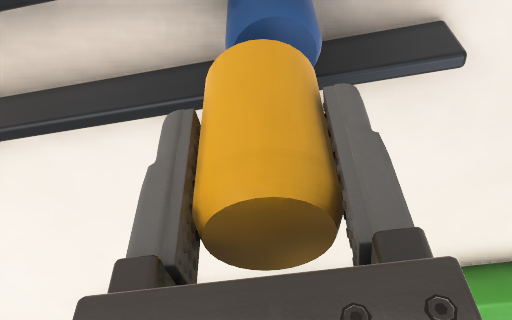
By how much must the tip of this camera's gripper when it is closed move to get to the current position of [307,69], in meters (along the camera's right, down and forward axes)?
(0.015, -0.015, -0.002)

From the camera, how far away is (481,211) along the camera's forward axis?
348mm

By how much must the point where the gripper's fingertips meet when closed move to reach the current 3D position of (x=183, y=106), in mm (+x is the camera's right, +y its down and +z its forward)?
(-40, -14, 82)

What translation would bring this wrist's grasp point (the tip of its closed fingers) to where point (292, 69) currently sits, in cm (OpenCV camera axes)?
(0.9, -1.3, -0.9)

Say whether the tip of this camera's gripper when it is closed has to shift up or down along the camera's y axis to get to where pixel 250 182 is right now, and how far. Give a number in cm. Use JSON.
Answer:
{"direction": "down", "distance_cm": 1.9}

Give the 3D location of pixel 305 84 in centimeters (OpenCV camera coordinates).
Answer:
(1.5, -2.3, 11.9)

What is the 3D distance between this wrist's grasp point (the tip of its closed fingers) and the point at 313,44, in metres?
0.05

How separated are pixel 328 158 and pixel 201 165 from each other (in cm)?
3.3

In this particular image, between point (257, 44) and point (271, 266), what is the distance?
2.69 inches

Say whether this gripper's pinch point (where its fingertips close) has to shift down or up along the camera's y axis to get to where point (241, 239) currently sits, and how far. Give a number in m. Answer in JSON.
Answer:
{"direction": "down", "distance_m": 0.034}

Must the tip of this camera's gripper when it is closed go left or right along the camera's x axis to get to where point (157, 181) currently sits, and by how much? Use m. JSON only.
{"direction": "left", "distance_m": 0.028}

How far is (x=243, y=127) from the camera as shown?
0.10 meters

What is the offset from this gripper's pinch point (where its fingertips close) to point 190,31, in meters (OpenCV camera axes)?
(-0.038, -0.056, 0.088)

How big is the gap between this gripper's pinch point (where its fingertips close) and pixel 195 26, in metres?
0.11

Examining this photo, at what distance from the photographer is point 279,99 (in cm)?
10.8

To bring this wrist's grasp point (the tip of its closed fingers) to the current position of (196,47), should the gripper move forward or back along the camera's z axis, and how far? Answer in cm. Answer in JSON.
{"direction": "forward", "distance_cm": 9.6}

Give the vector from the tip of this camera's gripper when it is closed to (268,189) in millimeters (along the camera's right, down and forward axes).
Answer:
(1, 21, -41)

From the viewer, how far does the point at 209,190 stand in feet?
0.31

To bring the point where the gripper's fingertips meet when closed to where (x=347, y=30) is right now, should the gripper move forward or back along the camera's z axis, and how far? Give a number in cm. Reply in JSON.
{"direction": "forward", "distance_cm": 9.0}

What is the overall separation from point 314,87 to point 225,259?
0.192 ft
